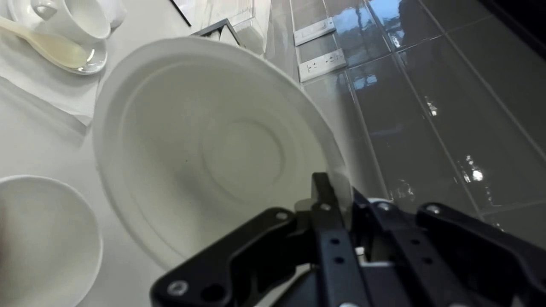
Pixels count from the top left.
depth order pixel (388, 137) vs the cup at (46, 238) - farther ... pixel (388, 137)
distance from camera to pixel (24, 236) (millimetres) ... 238
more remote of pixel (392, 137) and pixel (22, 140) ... pixel (392, 137)
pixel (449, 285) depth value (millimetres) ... 80
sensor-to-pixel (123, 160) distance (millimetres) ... 193
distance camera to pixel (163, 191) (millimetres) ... 212
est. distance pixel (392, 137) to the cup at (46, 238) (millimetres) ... 503
